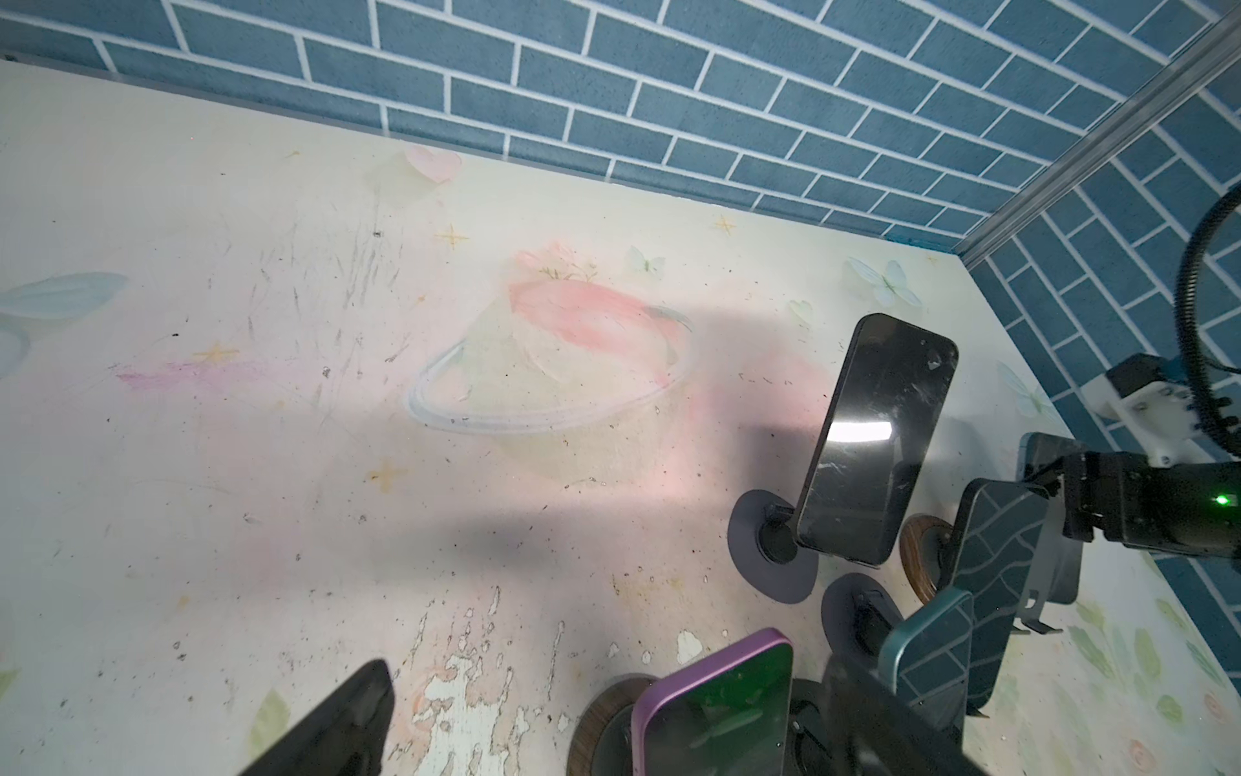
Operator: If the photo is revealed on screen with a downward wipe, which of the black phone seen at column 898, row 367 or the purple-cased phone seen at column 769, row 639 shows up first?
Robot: The black phone
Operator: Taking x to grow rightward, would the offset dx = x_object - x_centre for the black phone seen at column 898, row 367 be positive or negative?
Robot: Positive
